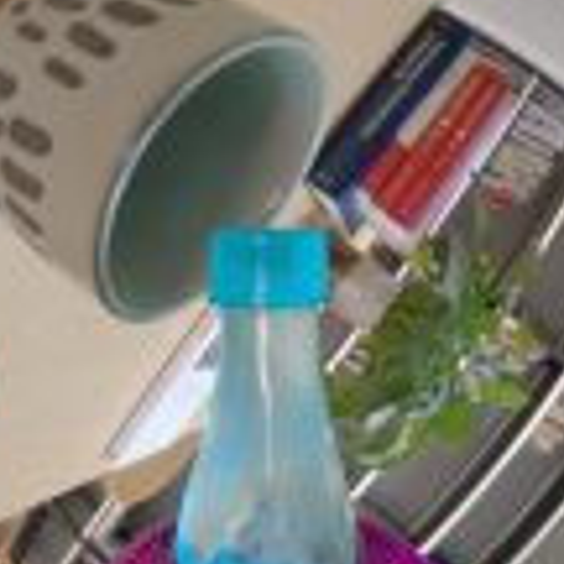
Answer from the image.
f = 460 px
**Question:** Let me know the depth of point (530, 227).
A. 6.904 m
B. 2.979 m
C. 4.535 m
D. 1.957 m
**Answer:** D

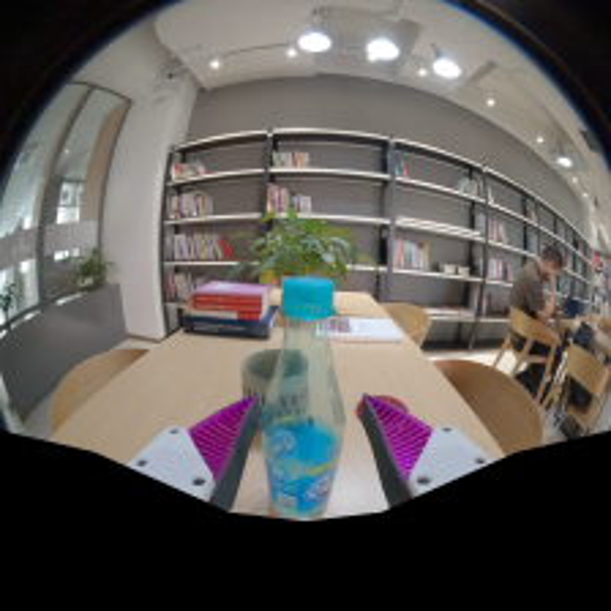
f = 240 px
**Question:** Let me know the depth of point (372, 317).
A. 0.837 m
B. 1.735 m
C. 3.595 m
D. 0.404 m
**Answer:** A

